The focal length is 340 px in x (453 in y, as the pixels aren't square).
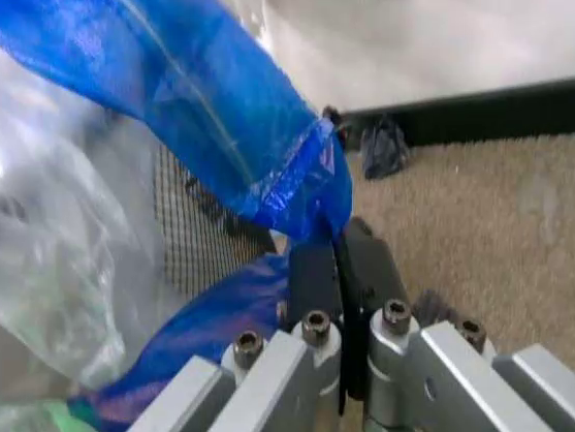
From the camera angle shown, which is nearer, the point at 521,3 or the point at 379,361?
the point at 379,361

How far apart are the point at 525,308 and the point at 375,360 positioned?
28.0 cm

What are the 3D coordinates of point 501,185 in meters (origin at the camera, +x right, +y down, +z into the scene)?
(0.242, -0.026, 0.371)

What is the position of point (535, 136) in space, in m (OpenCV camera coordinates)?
(0.292, -0.070, 0.385)

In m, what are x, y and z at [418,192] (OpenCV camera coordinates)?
(0.163, -0.021, 0.414)

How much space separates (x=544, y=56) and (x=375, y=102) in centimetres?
18.9

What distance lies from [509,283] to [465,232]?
0.204 feet

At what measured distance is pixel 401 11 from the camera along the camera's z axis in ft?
1.258

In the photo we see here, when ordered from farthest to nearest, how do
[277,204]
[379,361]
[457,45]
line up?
[457,45] > [277,204] > [379,361]

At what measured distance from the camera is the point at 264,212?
0.123 m

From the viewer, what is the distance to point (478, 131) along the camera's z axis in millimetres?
410

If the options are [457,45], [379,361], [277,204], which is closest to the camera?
[379,361]

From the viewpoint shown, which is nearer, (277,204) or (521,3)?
(277,204)

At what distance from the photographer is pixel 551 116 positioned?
14.48 inches

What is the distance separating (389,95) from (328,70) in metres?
0.087

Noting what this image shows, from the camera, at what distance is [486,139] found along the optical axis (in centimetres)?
41.0

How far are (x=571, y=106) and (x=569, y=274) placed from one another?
0.152 m

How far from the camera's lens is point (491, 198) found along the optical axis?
366 mm

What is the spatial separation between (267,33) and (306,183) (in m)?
0.394

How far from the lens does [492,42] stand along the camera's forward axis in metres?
0.361

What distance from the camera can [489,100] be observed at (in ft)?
1.273

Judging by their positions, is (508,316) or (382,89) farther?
(382,89)

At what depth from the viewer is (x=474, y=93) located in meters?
0.396
